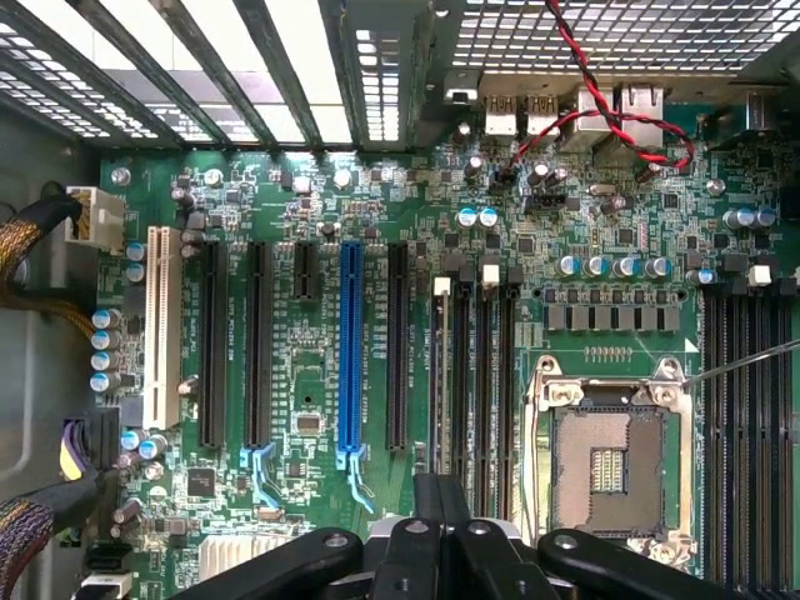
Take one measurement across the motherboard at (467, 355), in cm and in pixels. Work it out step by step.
True span ≈ 29.8 cm
Edges: (97, 369), (769, 345)
Span in the image = √((769 - 97)² + (369 - 345)²) = 672 px
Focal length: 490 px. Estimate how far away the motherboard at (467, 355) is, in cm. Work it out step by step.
Depth = focal length · true span / span in the image = 490 · 29.8 / 672 = 21.7 cm
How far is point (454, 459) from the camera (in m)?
0.218
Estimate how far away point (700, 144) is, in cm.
22.5
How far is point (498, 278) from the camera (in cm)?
20.4
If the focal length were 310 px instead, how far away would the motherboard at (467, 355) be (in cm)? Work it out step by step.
Depth = focal length · true span / span in the image = 310 · 29.8 / 672 = 13.7 cm
